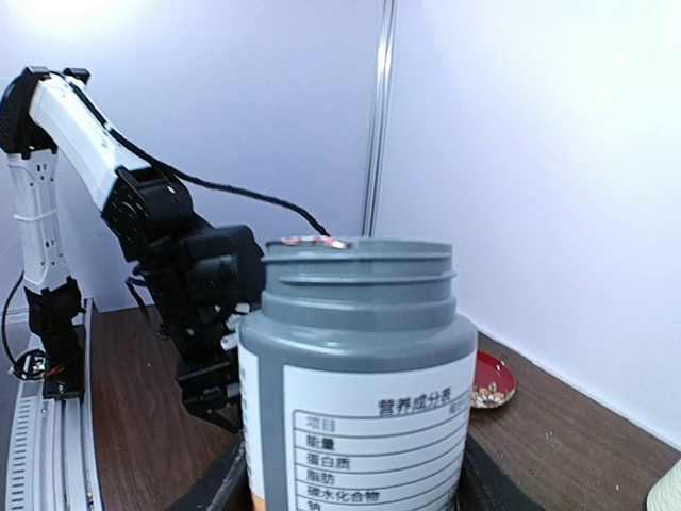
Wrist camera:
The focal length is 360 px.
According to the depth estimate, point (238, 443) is 8 cm from the camera.
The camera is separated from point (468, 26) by 66 cm.
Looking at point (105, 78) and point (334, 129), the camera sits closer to point (105, 78).
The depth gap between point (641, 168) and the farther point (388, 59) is 43 cm.
